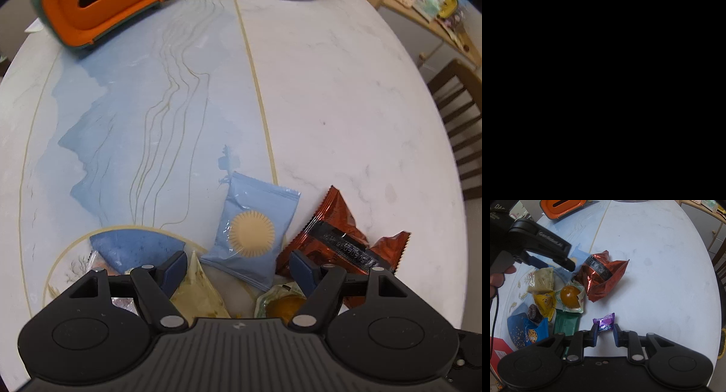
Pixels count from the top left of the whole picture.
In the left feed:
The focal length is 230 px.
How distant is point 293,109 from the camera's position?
214 millimetres

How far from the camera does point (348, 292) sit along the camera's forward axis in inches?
3.46

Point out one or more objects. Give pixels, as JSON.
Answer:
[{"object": "matte blue sun-printed sachet", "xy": [251, 233]}]

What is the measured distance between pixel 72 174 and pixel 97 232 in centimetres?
7.0

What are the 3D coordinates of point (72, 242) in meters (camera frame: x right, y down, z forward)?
(-0.161, 0.040, 0.173)

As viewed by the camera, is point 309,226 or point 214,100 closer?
point 309,226

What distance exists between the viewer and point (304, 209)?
19.6 cm

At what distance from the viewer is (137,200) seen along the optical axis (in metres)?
0.186

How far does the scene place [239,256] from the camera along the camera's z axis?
0.593ft

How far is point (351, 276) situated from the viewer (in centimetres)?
9.3

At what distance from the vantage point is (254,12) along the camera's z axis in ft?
0.796

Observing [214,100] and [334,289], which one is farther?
[214,100]

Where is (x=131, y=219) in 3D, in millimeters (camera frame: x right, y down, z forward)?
(-94, 17, 183)

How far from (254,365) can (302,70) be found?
0.274 m

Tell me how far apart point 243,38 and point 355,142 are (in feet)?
0.607

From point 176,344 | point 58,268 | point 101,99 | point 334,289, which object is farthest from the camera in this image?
point 101,99

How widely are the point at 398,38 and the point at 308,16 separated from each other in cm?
21.2

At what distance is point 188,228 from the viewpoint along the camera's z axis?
0.186 m
